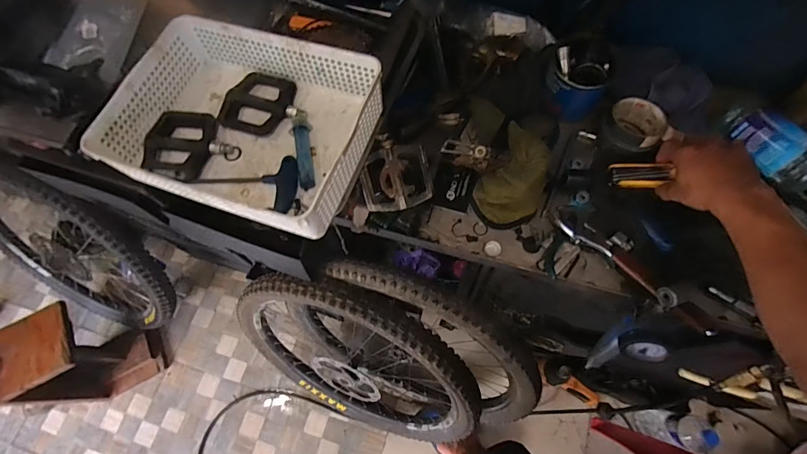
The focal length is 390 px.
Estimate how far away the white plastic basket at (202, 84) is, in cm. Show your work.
Opposite edges: (122, 80), (362, 160)
Physical size ≈ 34.9 cm
Apparent size = √((362 − 122)² + (160 − 80)²) = 253 px
Distance = focal length × physical size ÷ apparent size = 390 × 34.9 ÷ 253 = 53.8 cm
